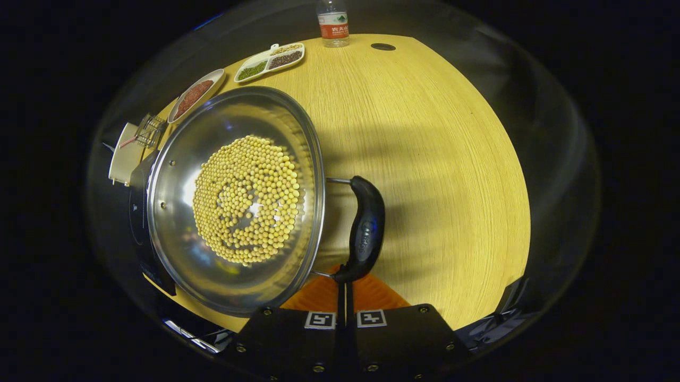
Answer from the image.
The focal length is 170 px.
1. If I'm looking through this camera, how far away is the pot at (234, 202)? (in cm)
17.7 cm
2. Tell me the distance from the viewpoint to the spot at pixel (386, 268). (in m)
0.154 m
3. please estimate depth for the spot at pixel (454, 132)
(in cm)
17.6 cm
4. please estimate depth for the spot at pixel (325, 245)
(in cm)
16.6 cm
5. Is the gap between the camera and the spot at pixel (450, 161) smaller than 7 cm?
no
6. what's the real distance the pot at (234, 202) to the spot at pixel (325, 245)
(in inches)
4.9 in
